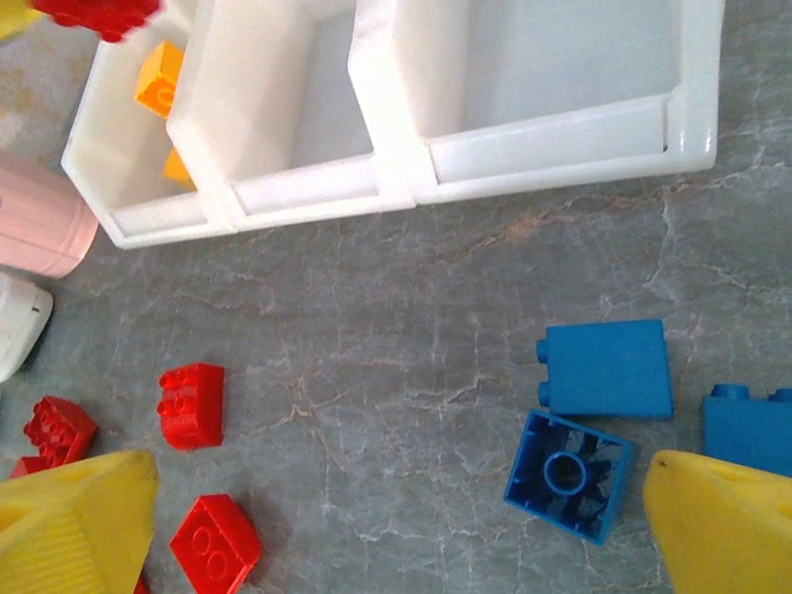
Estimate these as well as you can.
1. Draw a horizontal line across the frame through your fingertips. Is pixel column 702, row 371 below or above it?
In the frame, pixel column 702, row 371 is above the fingertips.
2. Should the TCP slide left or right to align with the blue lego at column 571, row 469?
Pretty sure it's right.
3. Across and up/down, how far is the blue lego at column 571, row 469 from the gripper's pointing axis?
To center the blue lego at column 571, row 469 on the tool axis, the gripper moves 0.06 meters to the right and 0.05 meters down.
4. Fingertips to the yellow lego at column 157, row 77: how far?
The fingertips are 0.34 meters from the yellow lego at column 157, row 77.
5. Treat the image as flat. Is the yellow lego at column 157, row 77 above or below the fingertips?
The yellow lego at column 157, row 77 appears above the fingertips in the image.
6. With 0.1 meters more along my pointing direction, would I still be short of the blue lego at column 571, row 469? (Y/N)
N
